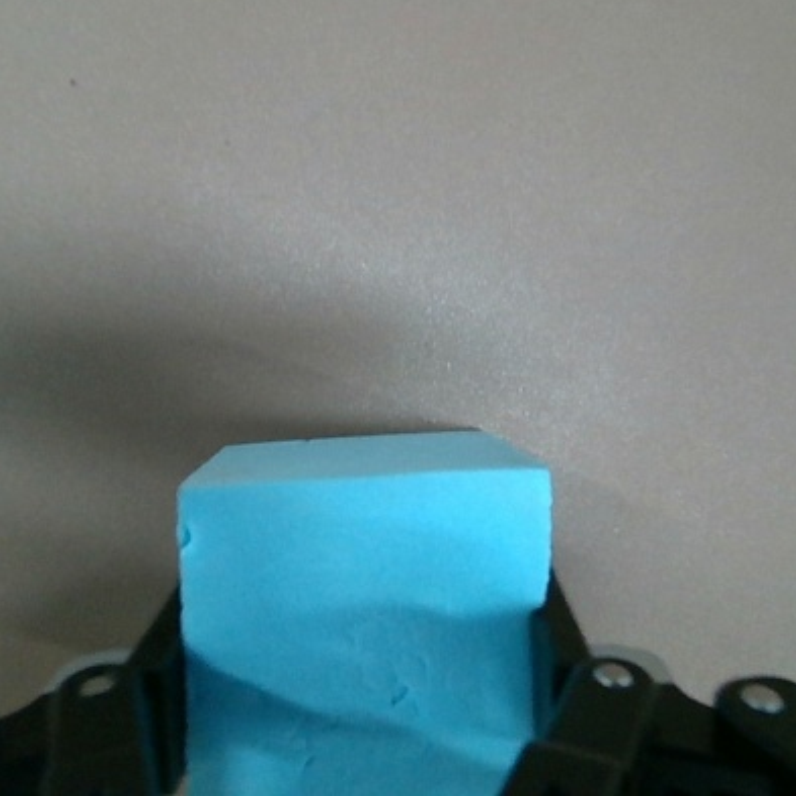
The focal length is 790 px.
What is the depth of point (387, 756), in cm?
12.8
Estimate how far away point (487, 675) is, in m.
0.13
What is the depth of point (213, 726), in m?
0.13
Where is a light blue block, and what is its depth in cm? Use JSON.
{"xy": [363, 574], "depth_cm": 12.9}
